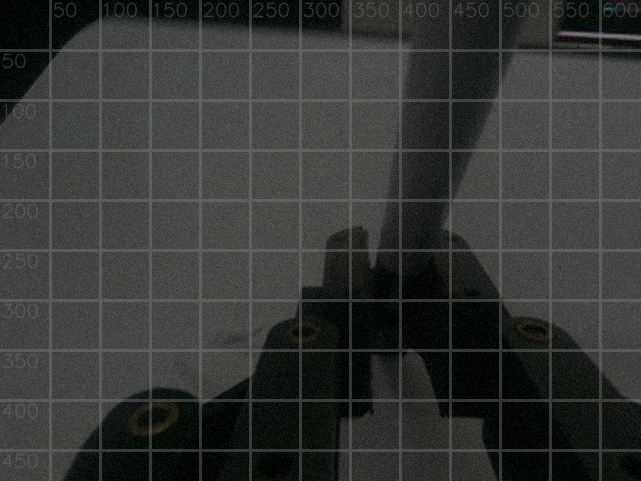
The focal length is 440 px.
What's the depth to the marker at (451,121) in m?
Looks like 0.056 meters.

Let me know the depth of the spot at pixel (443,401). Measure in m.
It's 0.077 meters away.

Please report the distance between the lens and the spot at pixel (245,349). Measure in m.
Close to 0.135 meters.

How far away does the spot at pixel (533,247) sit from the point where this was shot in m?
Close to 0.111 meters.

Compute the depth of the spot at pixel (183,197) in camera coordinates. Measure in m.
0.179 meters or so.

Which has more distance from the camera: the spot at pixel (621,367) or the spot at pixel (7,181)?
The spot at pixel (7,181) is deeper.

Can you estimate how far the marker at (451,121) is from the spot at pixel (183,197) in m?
Close to 0.142 meters.

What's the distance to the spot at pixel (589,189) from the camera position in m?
I'd say 0.111 meters.

